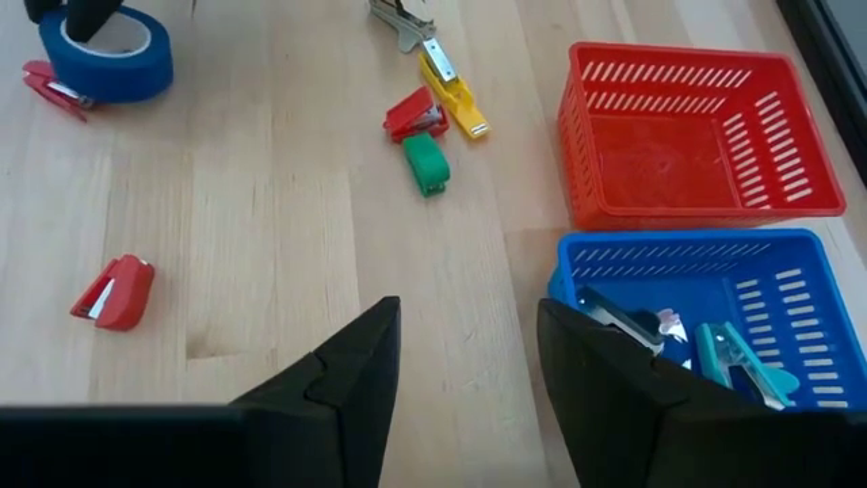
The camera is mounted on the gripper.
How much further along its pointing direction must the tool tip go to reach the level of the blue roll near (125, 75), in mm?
roughly 173 mm
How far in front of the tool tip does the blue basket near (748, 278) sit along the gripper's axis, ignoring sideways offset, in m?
roughly 0.152 m
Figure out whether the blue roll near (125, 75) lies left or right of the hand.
left
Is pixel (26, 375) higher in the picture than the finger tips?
no
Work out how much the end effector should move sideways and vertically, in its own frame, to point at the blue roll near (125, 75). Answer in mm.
left 187 mm; up 58 mm
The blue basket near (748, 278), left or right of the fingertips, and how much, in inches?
right 7.4 in
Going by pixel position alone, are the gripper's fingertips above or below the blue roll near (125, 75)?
below
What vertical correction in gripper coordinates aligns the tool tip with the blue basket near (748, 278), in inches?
down 2.4 in
